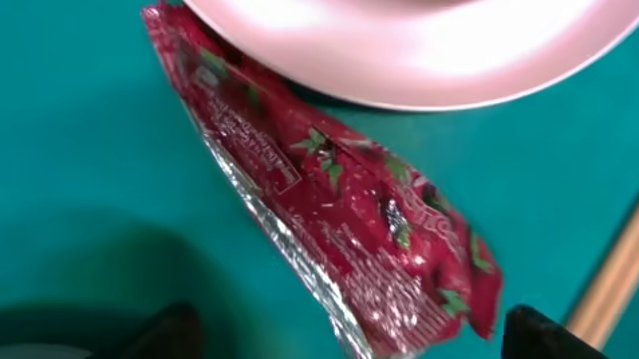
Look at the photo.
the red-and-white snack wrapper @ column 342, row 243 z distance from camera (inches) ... 4.8
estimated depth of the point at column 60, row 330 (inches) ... 5.8
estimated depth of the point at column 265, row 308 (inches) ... 5.9
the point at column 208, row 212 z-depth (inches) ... 5.8
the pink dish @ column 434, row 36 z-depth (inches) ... 5.3
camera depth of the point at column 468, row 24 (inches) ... 5.4
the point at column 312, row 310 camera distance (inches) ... 5.9
